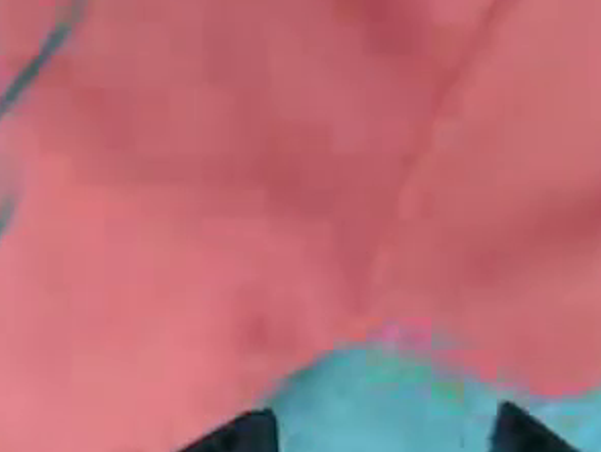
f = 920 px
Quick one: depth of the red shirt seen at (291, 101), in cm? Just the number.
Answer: 18.9
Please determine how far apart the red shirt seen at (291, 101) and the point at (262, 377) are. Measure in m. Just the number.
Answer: 0.060
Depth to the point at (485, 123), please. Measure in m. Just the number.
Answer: 0.188
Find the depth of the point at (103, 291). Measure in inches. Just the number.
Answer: 7.9
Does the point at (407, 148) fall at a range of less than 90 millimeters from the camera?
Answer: nope
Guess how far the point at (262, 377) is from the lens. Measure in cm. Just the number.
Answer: 20.3
